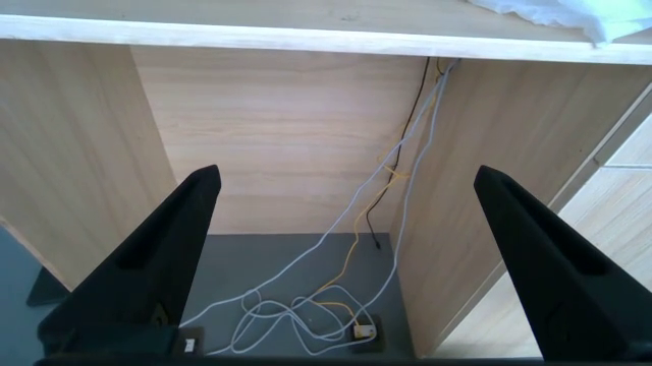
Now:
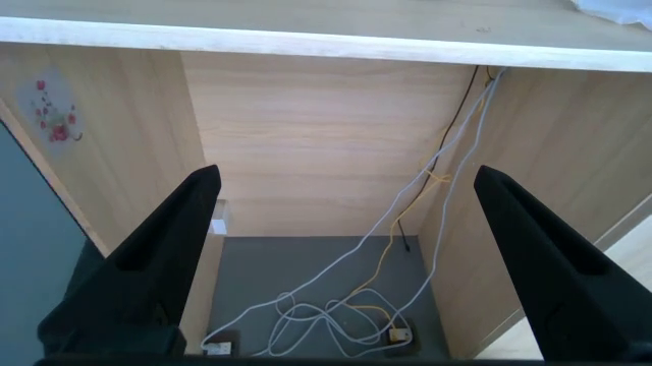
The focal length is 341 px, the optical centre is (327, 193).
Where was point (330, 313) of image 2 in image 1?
[295, 310]
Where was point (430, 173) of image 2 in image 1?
[390, 169]
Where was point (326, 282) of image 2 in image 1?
[293, 279]
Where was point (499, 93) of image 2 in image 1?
[449, 87]
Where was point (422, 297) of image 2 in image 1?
[387, 293]
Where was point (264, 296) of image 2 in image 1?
[230, 293]
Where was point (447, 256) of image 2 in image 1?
[411, 252]
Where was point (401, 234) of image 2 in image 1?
[370, 231]
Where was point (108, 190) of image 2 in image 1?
[30, 182]
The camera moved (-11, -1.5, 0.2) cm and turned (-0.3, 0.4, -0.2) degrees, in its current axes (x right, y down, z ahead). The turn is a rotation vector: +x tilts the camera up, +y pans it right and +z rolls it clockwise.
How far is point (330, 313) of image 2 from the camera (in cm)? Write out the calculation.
In image 1: (295, 310)
Lens distortion: small
Without the rotation = (295, 310) rotated by (0.3, -0.4, 0.2) degrees = (292, 308)
Parallax in x = 292 - 330 = -38 px
Pixels from centre = 292 - 327 = -35 px
Depth = (focal length · move right - pixels from centre · move ahead) / parallax = (341 · (-11) - (-35) · 0.2) / (-38) = (-3751 - (-7)) / (-38) = -3744 / (-38) = 98.5 cm
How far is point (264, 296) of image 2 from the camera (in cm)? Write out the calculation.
In image 1: (230, 293)
Lens distortion: small
Without the rotation = (230, 293) rotated by (0.3, -0.4, 0.2) degrees = (227, 291)
Parallax in x = 227 - 264 = -37 px
Pixels from centre = 227 - 327 = -100 px
Depth = (focal length · move right - pixels from centre · move ahead) / parallax = (341 · (-11) - (-100) · 0.2) / (-37) = (-3751 - (-20)) / (-37) = -3731 / (-37) = 100.8 cm
